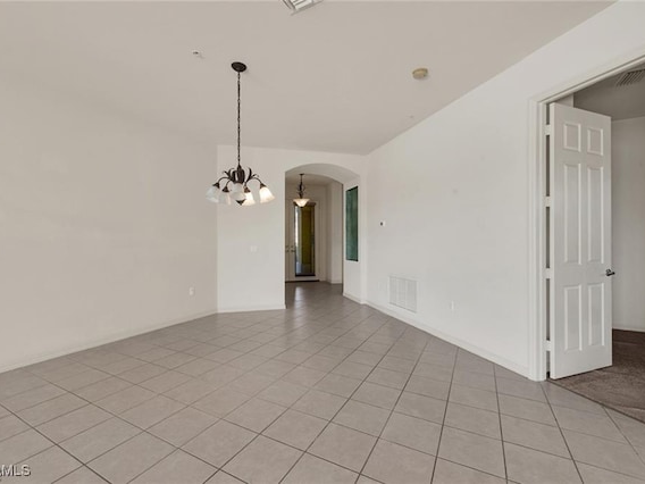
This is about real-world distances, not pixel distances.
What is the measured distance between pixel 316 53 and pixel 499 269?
2733mm

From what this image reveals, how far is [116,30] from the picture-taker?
2305mm

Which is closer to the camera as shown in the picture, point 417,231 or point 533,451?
point 533,451

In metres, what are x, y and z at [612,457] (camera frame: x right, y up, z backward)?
(1.69, -1.26, -1.80)

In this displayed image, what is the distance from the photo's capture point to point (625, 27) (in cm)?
215

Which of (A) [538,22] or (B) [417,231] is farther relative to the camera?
(B) [417,231]

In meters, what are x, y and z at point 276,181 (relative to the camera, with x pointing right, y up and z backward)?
(-0.87, 1.13, -5.52)

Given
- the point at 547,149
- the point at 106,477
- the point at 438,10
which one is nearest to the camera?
the point at 106,477

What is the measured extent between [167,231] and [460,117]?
4.34 m

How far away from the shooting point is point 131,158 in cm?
407

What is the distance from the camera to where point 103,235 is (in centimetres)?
375

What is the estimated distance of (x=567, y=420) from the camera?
215cm

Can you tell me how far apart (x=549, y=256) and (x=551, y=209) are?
0.43 m

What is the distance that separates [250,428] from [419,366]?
181cm

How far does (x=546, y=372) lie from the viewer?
9.24 feet

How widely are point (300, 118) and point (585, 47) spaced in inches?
115

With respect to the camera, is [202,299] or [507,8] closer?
[507,8]

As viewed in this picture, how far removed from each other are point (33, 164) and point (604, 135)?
5.87 meters

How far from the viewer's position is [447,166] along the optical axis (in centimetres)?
381

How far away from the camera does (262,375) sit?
2.85m

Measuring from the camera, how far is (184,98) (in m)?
3.48

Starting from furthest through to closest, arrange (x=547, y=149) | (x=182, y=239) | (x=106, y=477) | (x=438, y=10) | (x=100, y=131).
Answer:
1. (x=182, y=239)
2. (x=100, y=131)
3. (x=547, y=149)
4. (x=438, y=10)
5. (x=106, y=477)

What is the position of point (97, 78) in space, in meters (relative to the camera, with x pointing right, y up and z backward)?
(-2.32, 1.68, -3.01)
